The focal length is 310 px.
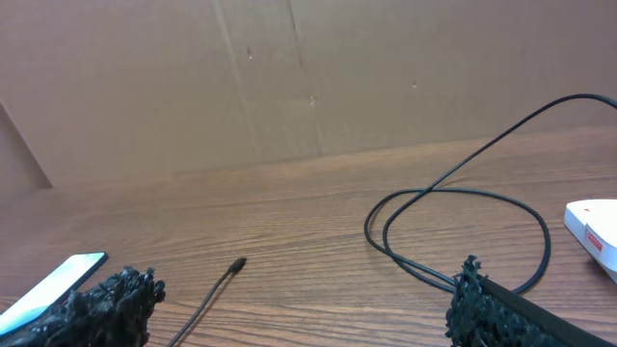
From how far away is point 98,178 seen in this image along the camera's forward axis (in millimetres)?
855

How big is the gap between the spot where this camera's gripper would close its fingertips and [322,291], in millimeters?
256

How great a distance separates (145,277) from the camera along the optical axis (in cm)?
9.1

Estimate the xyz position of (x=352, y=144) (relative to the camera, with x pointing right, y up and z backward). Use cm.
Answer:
(9.4, 5.7, -63.5)

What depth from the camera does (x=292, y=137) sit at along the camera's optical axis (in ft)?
2.166

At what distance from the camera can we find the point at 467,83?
0.536 metres

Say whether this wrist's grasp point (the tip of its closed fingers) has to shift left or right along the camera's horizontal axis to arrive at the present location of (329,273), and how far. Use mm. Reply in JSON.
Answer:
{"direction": "right", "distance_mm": 27}

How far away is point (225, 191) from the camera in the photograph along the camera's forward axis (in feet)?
2.020

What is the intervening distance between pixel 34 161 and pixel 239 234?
809 mm

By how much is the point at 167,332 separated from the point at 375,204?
30.3cm

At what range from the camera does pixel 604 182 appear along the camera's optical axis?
15.02 inches

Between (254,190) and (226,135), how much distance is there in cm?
17.7

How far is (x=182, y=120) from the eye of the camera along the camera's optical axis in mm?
707

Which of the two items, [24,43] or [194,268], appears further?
[24,43]

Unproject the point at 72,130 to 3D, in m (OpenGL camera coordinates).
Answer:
(-0.601, 0.107, -0.799)

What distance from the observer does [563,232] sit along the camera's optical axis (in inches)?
12.89

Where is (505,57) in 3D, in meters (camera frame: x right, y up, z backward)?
(0.325, 0.187, -0.505)

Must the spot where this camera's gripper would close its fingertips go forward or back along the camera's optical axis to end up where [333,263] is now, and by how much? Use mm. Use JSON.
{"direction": "forward", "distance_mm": 273}

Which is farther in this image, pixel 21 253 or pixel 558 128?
pixel 21 253

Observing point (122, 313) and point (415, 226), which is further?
point (415, 226)

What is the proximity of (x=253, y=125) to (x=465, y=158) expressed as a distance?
0.414 m

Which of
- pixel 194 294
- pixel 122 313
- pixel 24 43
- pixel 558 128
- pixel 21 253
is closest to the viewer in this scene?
pixel 122 313

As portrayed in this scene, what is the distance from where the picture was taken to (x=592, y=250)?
275mm

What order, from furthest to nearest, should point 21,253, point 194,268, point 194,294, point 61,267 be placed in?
point 21,253 → point 61,267 → point 194,268 → point 194,294

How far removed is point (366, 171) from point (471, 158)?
16.9cm

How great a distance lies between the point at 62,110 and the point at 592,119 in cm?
111.9

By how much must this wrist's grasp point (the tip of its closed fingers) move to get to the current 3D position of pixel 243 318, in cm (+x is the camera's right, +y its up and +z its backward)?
(-6.5, -11.8, -23.0)
